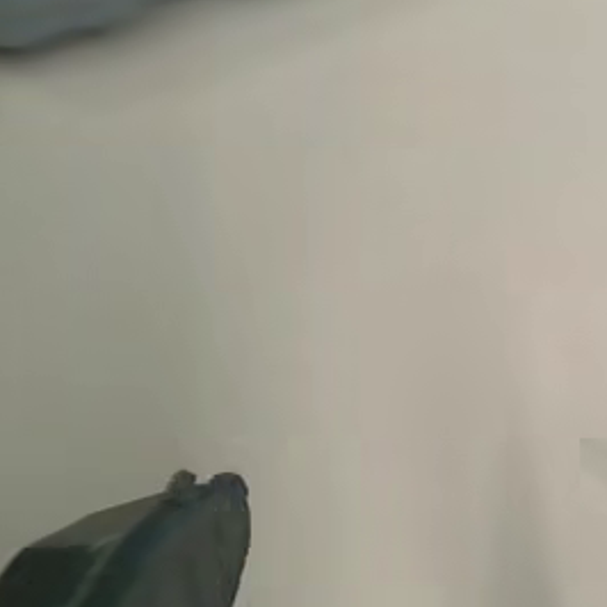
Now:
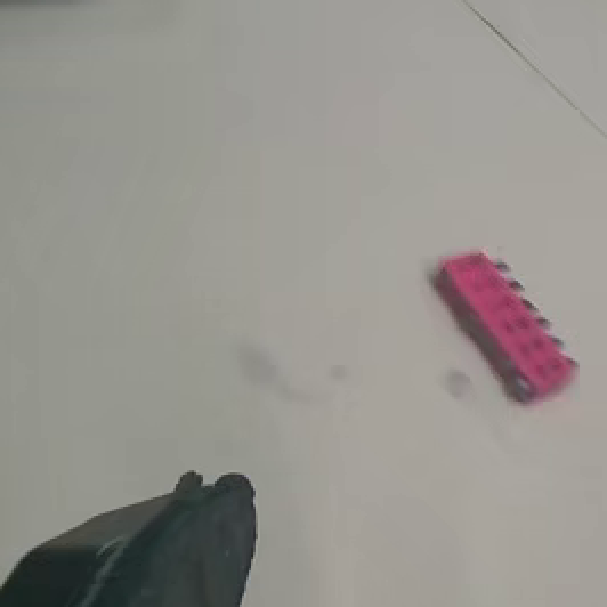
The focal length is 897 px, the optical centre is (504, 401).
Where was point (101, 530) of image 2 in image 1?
on the gripper
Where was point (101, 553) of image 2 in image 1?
on the gripper
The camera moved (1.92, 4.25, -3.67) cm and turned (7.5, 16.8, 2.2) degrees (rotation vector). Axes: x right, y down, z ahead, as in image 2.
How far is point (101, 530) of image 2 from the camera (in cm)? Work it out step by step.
Same point in image 1: it moves with the camera, so can't triangulate
Depth ≈ 7.6 cm
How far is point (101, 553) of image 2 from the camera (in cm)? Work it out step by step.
Same point in image 1: it moves with the camera, so can't triangulate
Depth ≈ 7.0 cm
